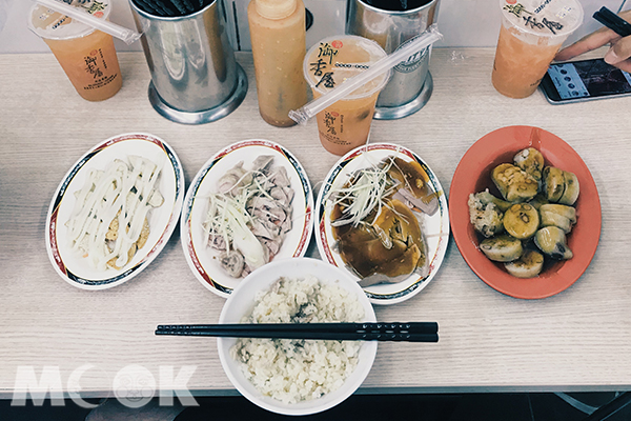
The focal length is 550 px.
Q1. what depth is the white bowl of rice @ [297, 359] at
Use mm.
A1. 451

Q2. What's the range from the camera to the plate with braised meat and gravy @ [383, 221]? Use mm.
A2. 525

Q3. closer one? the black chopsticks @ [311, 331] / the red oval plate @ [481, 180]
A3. black chopsticks

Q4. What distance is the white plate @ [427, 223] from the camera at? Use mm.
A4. 527

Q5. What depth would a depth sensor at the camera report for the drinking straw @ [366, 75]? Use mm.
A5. 501

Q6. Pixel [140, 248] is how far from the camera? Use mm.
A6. 526

